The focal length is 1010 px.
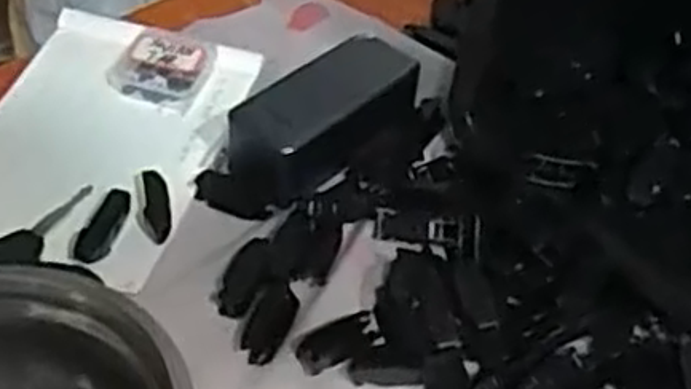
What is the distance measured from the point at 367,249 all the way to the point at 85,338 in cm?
17.3

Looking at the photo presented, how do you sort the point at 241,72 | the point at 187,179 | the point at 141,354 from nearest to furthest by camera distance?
1. the point at 141,354
2. the point at 187,179
3. the point at 241,72

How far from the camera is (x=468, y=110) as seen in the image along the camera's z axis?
593mm

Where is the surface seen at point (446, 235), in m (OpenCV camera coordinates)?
(0.057, 0.023, 0.571)

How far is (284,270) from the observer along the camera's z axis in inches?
22.15

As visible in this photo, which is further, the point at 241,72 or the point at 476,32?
the point at 241,72

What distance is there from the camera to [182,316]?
541 millimetres

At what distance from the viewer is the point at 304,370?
0.525 metres

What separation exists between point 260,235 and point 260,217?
21 mm

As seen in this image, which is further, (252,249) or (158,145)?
(158,145)

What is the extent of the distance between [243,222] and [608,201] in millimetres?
211

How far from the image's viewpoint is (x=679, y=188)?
54.3 cm

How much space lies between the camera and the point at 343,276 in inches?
22.33

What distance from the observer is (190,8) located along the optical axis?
2.470 ft

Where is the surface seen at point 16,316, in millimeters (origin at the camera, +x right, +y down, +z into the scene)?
(-159, 59, 488)

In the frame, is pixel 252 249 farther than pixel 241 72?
No

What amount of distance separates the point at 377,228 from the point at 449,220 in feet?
0.148

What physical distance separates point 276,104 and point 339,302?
135 mm

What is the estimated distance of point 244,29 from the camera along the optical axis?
2.419 ft

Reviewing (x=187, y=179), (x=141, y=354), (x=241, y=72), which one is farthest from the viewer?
(x=241, y=72)

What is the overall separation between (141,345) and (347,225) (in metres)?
0.159

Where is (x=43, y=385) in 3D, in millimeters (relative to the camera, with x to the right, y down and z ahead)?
(-145, 92, 487)

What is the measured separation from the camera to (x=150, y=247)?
0.571 meters
